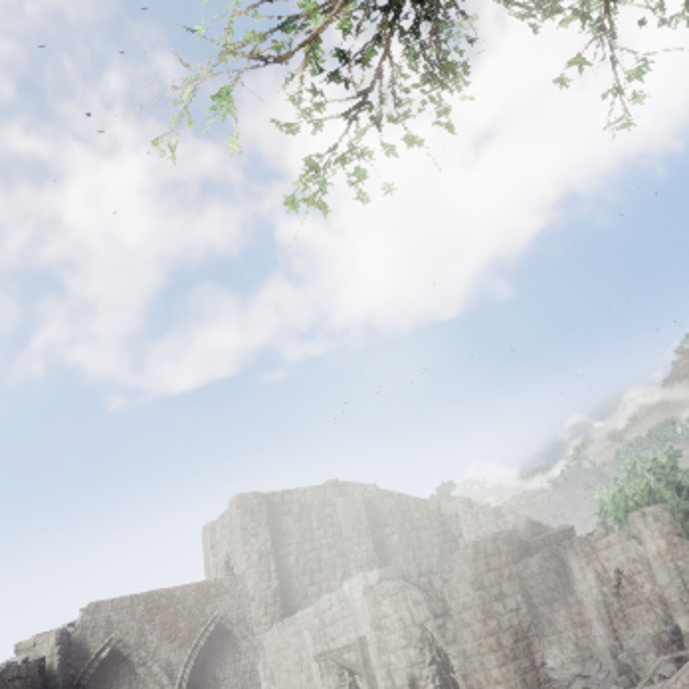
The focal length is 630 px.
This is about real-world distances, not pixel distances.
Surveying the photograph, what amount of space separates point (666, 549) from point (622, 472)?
72.0 feet

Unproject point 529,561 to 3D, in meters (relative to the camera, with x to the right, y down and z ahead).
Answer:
(10.13, 11.52, 33.36)

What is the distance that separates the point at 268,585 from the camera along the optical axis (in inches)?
1135

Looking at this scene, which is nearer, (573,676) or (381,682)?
(381,682)

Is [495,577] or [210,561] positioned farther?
[210,561]

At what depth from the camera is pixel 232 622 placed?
27.4 metres

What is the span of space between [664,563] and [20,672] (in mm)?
24015

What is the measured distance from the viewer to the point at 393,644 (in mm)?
18971

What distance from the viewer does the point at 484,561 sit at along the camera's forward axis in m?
15.7

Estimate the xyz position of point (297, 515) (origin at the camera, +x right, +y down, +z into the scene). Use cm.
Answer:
(-191, 813, 3125)

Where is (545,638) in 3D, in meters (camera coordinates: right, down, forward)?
(10.62, 15.13, 32.37)

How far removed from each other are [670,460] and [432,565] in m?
23.6

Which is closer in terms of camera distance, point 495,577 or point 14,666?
point 495,577

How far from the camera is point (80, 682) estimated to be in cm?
2402

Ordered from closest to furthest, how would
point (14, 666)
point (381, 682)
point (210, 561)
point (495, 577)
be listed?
point (495, 577) → point (381, 682) → point (14, 666) → point (210, 561)

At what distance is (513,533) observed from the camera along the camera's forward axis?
35404 mm

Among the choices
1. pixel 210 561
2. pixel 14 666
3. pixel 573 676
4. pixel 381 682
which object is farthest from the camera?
pixel 210 561

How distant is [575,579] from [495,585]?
1714cm

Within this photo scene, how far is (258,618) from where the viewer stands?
28015 mm

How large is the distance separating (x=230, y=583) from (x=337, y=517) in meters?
6.06

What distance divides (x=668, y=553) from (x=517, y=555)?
1023cm

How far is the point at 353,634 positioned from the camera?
2105 centimetres

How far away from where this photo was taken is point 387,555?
32069mm
